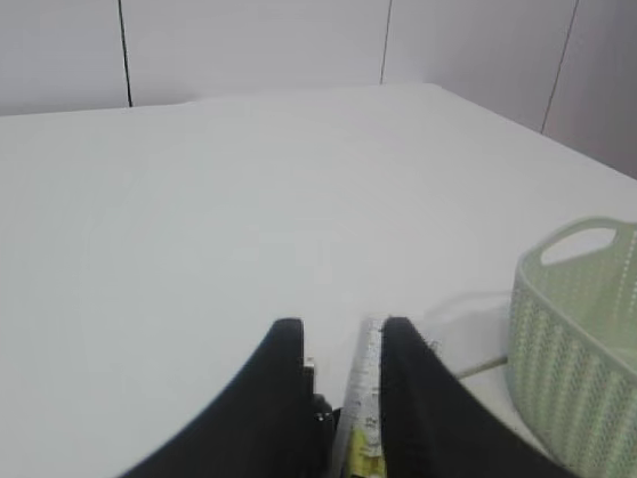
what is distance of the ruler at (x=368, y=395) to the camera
Approximately 19.2 centimeters
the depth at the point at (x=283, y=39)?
Approximately 81.7 centimeters
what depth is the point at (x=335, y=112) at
Approximately 79.4 centimeters
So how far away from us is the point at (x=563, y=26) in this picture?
Approximately 100.9 centimeters
